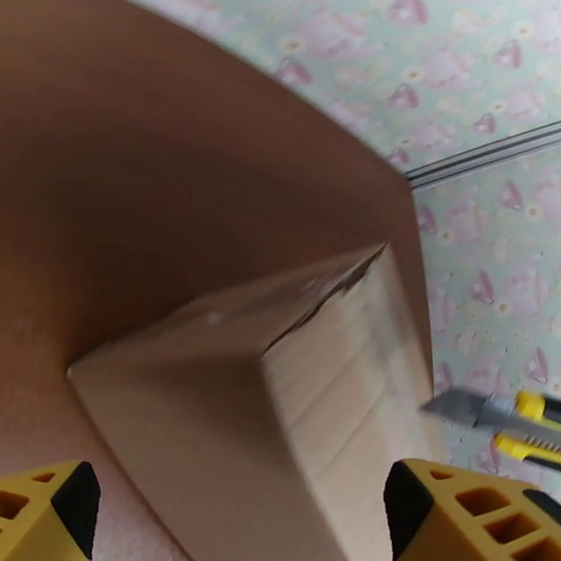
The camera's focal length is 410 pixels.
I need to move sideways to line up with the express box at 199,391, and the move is 20 mm left.
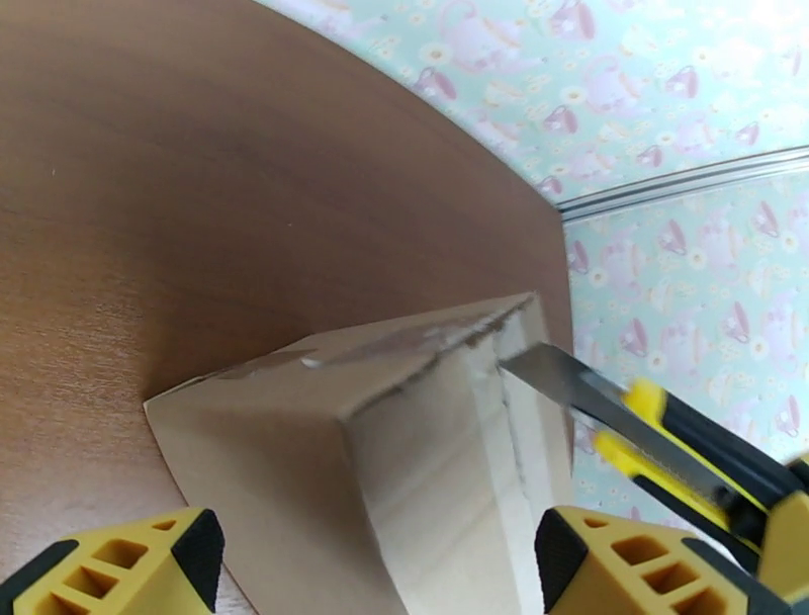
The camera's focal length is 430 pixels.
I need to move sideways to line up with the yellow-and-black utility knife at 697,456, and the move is 93 mm right.
